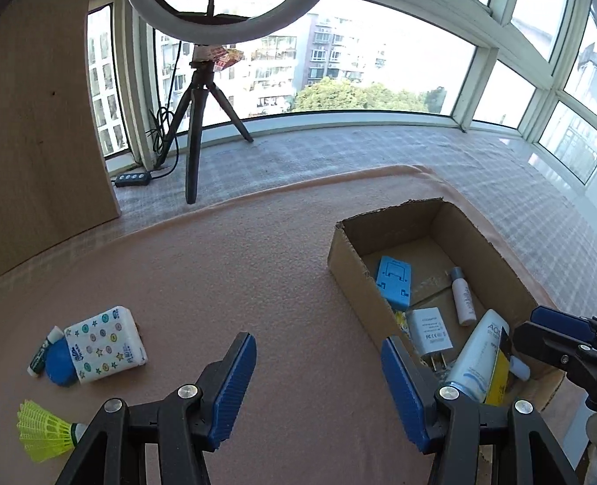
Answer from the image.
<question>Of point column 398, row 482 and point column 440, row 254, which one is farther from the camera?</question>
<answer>Point column 440, row 254.</answer>
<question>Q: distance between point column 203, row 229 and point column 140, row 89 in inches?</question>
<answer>10.0 in.</answer>
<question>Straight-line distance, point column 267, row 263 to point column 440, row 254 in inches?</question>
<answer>8.6 in.</answer>
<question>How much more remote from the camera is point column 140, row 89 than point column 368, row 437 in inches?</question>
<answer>5.4 in.</answer>
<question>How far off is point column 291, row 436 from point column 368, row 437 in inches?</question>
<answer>2.6 in.</answer>
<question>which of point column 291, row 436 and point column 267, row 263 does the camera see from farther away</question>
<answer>Point column 267, row 263.</answer>
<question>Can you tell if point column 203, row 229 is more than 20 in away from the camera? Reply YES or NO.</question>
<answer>NO.</answer>
